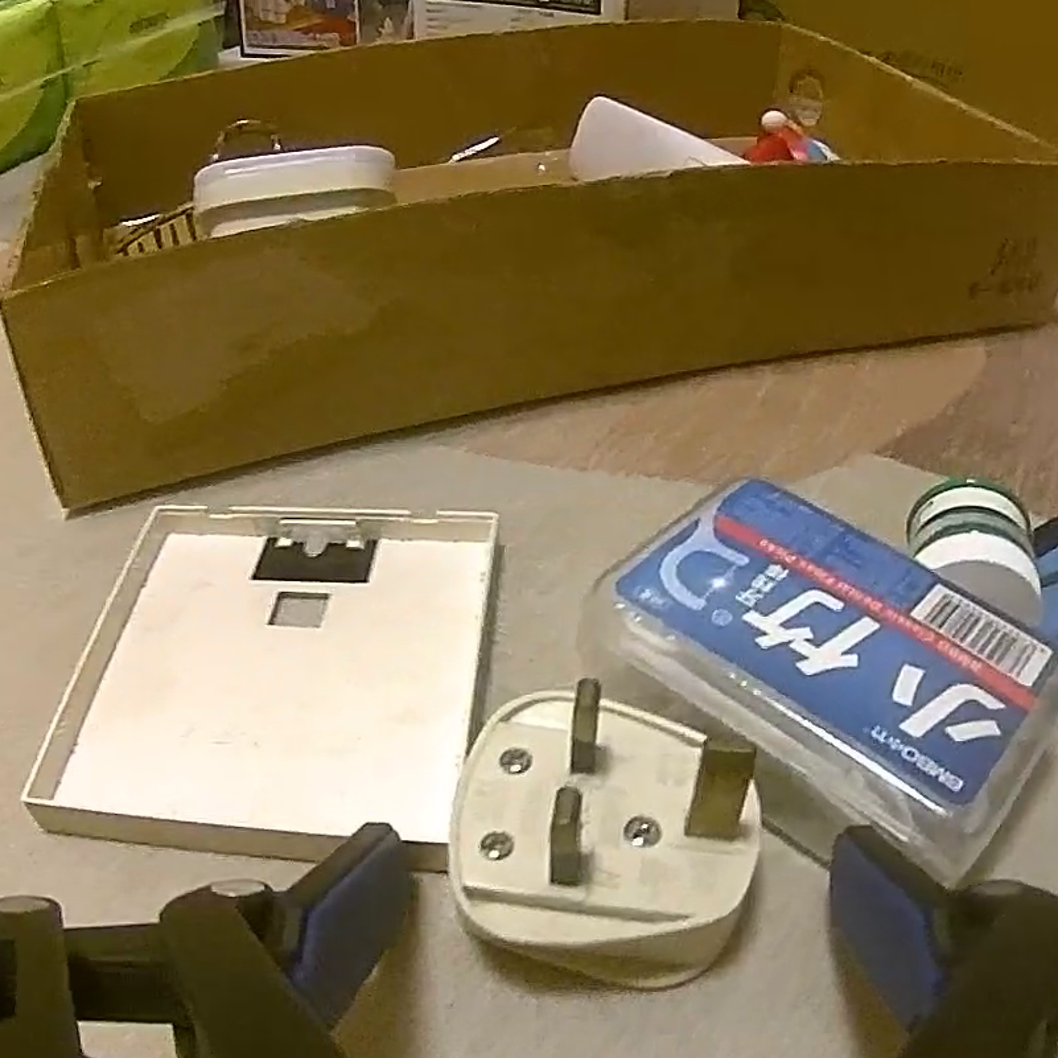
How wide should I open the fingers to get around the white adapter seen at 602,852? About 5.0 centimeters
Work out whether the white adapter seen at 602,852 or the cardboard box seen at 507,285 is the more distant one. The cardboard box
